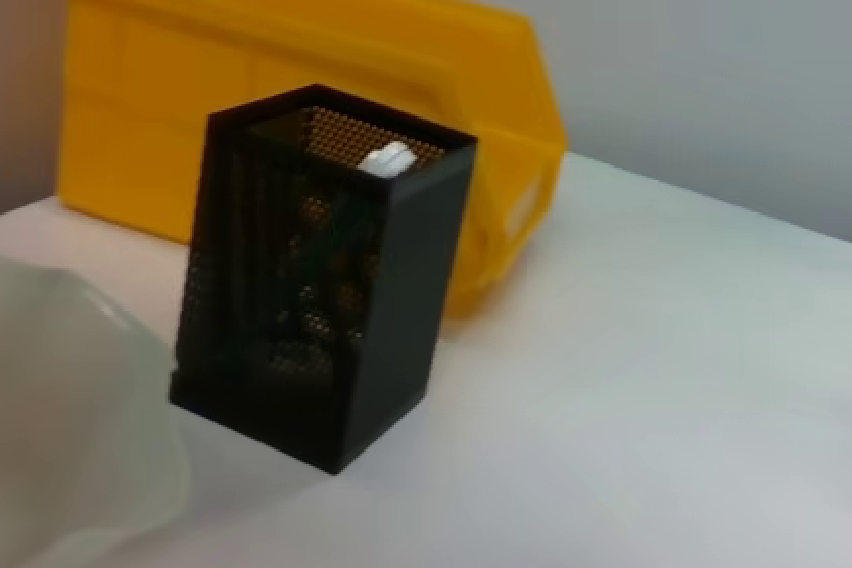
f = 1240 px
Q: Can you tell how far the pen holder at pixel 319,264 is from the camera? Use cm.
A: 41cm.
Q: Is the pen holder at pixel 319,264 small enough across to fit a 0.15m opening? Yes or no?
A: Yes.
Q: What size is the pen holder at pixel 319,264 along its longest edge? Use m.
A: 0.13m.
